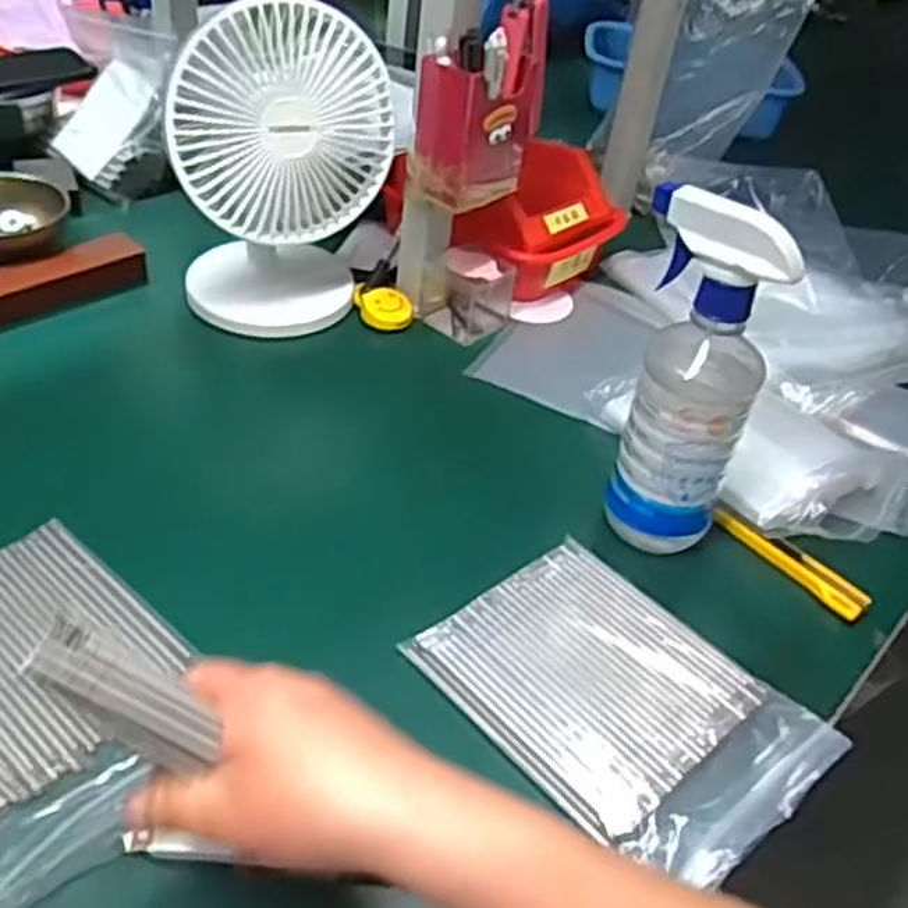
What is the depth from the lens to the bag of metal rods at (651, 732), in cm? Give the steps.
Opposite edges: (463, 607), (774, 830)
Actual span across the view ≈ 20.6 cm
Apparent span = sqrt((774 - 463)^2 + (830 - 607)^2) = 383 px
Focal length ≈ 930 px
Distance = focal length * actual span / apparent span = 930 * 20.6 / 383 = 50.0 cm
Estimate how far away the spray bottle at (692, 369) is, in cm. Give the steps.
Opposite edges: (731, 198), (673, 554)
Actual span across the view ≈ 21.1 cm
Apparent span = sqrt((731 - 673)^2 + (554 - 198)^2) = 361 px
Distance = focal length * actual span / apparent span = 930 * 21.1 / 361 = 54.4 cm
